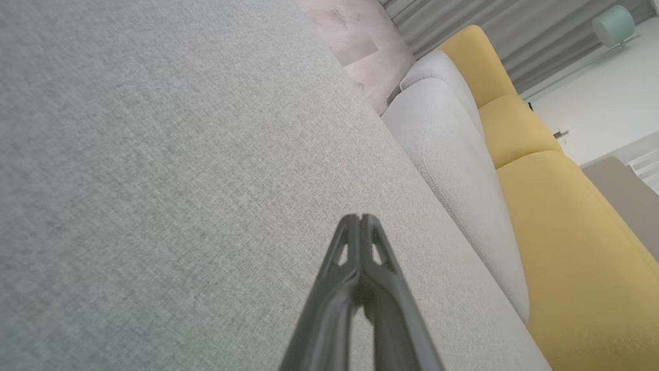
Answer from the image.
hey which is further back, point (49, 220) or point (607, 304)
Point (607, 304)

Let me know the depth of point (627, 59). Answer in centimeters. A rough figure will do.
223 cm

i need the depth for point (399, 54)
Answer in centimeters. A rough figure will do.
270 cm

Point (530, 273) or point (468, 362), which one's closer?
Point (468, 362)

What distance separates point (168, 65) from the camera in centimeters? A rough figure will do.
18 cm

